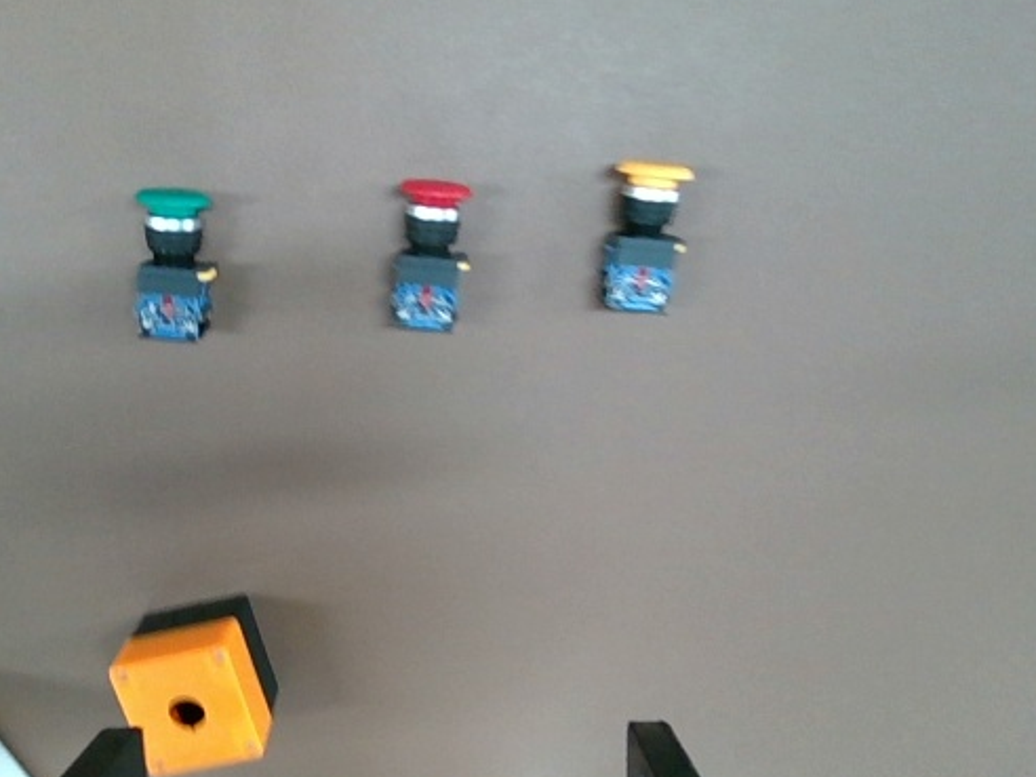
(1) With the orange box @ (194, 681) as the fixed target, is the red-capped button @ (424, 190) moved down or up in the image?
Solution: Down
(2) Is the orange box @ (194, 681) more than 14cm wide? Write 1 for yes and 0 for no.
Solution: 0
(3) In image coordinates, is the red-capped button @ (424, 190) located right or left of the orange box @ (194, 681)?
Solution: Right
